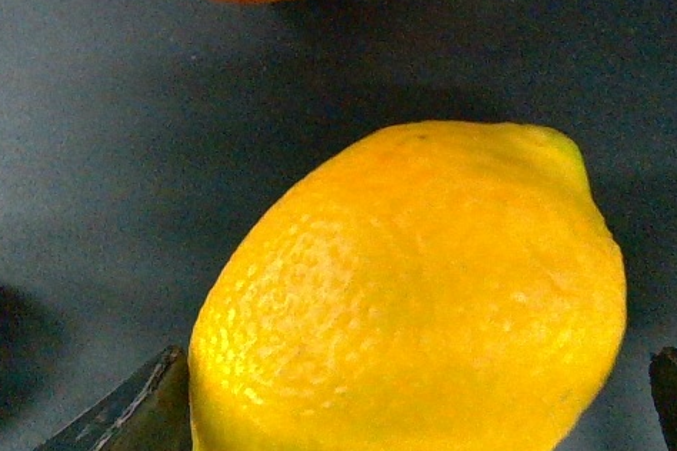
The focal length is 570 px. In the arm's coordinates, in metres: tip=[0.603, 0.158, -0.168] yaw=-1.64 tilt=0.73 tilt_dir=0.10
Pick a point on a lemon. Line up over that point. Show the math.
Lemon: at (412, 336)
Spot straight below the gripper: (413, 368)
Gap right in the image ≈ 0.002 m
Gap up in the image ≈ 0.005 m
Image right, in the arm's axes = (cos(yaw), sin(yaw)) = (cos(-1.64), sin(-1.64)) = (-0.069, -0.998)
Image up, in the arm's axes = (-sin(yaw), cos(yaw)) = (0.998, -0.069)
Move = gap right × image right + gap up × image up = 0.002 × (-0.069, -0.998) + 0.005 × (0.998, -0.069) = (0.005, -0.002) m
Target = tip + move = (0.603, 0.158) + (0.005, -0.002) = (0.608, 0.156) m
Distance to move = √(0.005² + (-0.002)²) = 0.005 m
Lined up to begin with (within 0.02 m)? 0.005 < 0.02, so yes
